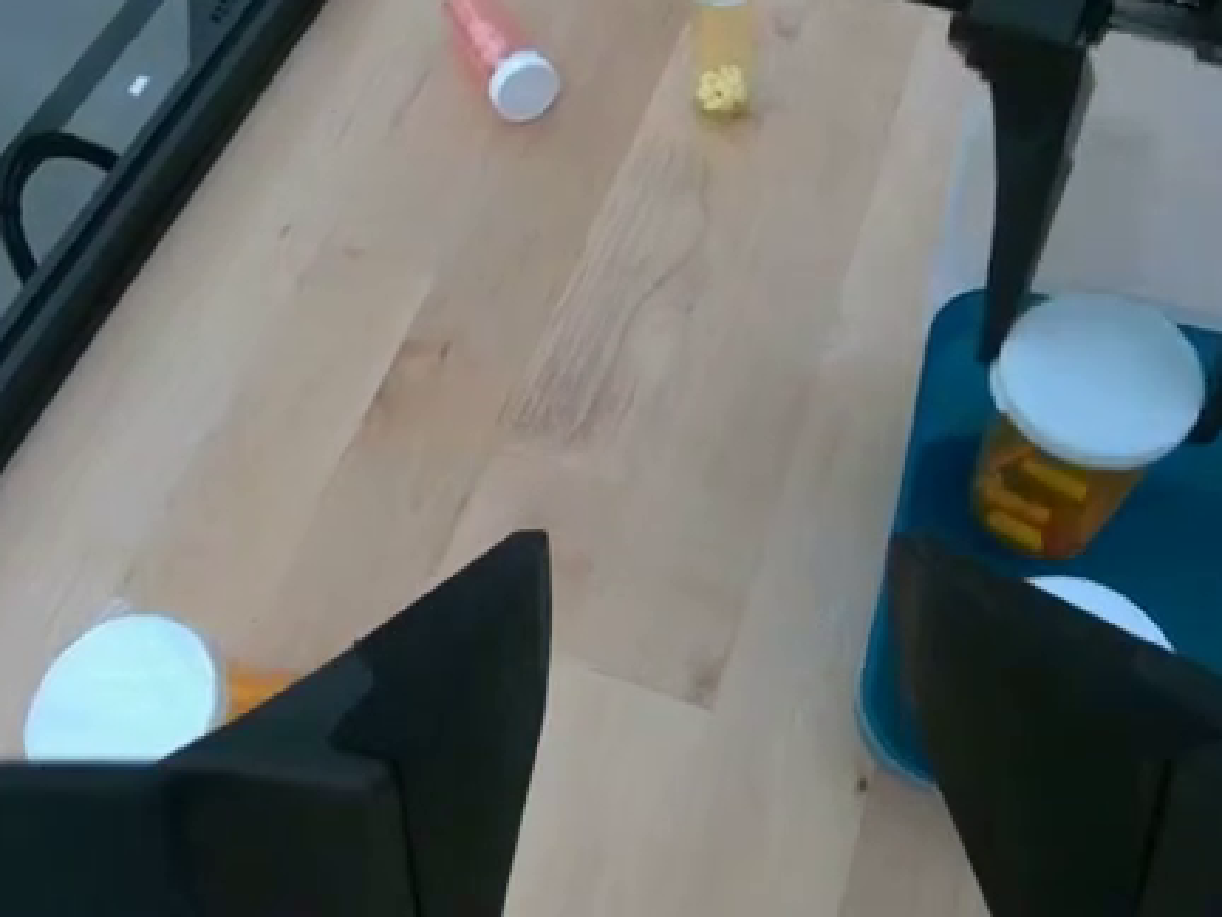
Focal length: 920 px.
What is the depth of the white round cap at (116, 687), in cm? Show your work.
Physical size ≈ 4.2 cm
Opposite edges: (41, 687), (219, 687)
Apparent size = 219 − 41 = 178 px
Distance = focal length × physical size ÷ apparent size = 920 × 4.2 ÷ 178 = 21.7 cm
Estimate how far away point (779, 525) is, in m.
0.284
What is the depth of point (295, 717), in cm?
6.4
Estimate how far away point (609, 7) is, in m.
0.390
